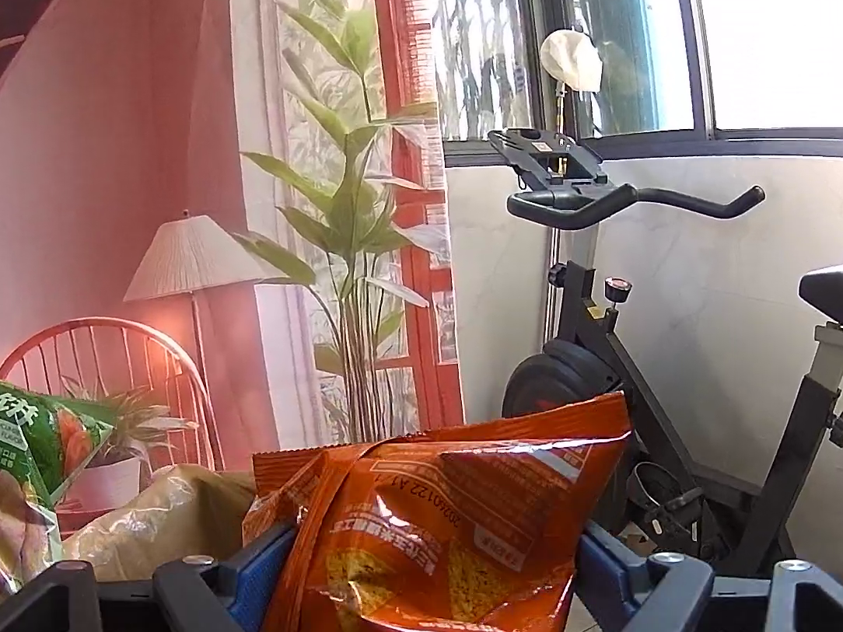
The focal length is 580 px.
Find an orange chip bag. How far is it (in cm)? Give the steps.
Position in the image: (435, 538)
Endpoints: (308, 498), (573, 567)
Size in pixels = sqrt((573 - 308)^2 + (567 - 498)^2) = 274 px
Actual size ≈ 5.7 cm
Distance = focal length * actual size / size in pixels = 580 * 5.7 / 274 = 12.1 cm
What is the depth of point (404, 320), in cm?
108.0
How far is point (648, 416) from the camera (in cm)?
105.9
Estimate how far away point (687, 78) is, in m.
1.180
